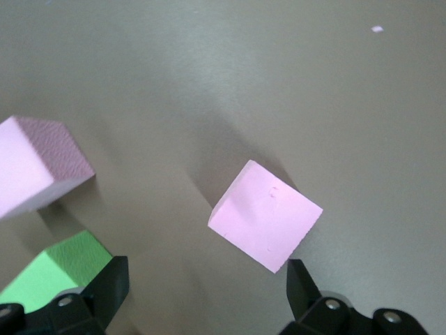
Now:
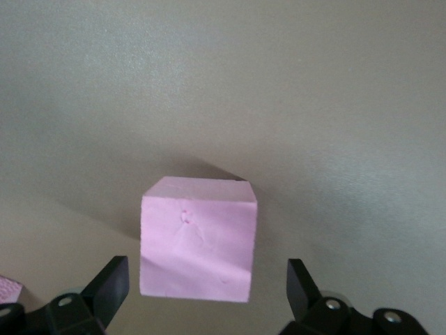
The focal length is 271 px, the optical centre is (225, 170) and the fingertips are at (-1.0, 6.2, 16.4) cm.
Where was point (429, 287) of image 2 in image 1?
out of view
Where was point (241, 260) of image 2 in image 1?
[289, 241]
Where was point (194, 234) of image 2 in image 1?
[270, 206]
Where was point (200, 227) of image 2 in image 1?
[277, 204]
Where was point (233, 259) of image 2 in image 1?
[284, 236]
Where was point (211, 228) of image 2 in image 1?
[284, 209]
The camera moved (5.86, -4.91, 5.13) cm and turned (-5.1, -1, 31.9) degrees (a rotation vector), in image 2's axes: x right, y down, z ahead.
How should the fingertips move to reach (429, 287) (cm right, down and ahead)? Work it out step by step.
Same point in image 1: out of view, so can't triangulate
Depth ≈ 22.3 cm
Right of the camera ≈ 17.0 cm
Down from the camera ≈ 9.8 cm
Offset = (right, down, depth) − fingertips = (17.0, 9.8, 22.3) − (-1.0, 6.2, 16.4) = (18.0, 3.6, 5.9) cm
Would the fingertips close on that exact spot? no
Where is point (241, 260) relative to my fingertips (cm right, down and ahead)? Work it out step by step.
Same point in image 1: (289, 241)
Lens distortion: small
With the camera's turn undone = (289, 241) rotated by (5.1, 1, -31.9) degrees = (314, 172)
Shift in y = 172 − 260 = -88 px
Pixels from centre = 172 − 170 = 2 px
Depth = (focal length × move down − pixels from centre × move ahead) ÷ shift = (271 × (-4.91) − 2 × 5.13) ÷ (-88) = (-1330.61 − 10.26) ÷ (-88) = -1340.87 ÷ (-88) = 15.2 cm
Right of the camera = (x − centre x) × depth ÷ focal length = (241 − 225) × 15.2 ÷ 271 = 0.9 cm
Down from the camera = (y − centre y) × depth ÷ focal length = (260 − 170) × 15.2 ÷ 271 = 5.0 cm
Offset = (right, down, depth) − fingertips = (0.9, 5.0, 15.2) − (-1.0, 6.2, 16.4) = (1.9, -1.2, -1.2) cm
Would the fingertips close on that exact spot? maybe
